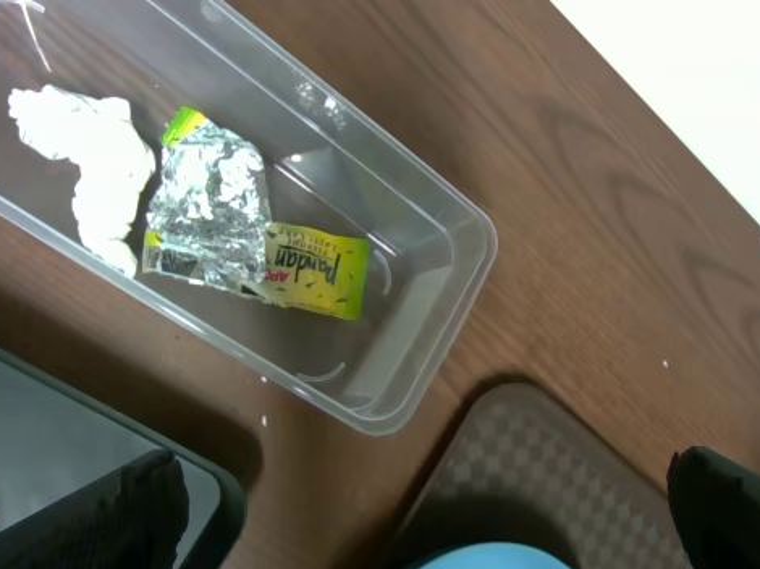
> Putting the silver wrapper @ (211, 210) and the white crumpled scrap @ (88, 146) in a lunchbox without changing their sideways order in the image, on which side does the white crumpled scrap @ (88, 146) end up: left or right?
Left
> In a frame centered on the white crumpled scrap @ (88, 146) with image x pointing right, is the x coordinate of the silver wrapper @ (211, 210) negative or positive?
Positive
